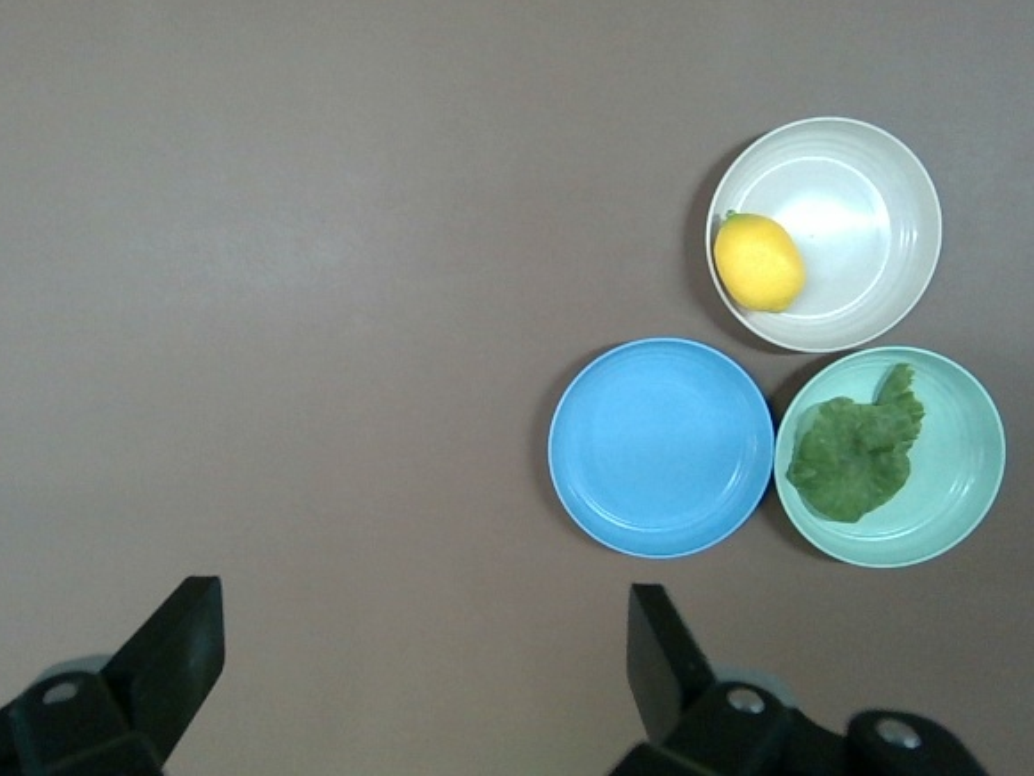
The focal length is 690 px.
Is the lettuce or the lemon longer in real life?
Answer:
the lettuce
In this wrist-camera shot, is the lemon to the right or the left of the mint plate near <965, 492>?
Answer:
left
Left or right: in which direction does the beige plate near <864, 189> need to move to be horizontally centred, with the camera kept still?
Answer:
left
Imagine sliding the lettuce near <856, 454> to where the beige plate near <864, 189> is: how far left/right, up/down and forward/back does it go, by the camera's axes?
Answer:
right by 0.001 m, up by 0.232 m, back by 0.011 m
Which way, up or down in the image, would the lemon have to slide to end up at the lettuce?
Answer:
down
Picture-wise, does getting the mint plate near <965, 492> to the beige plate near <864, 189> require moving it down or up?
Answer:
up
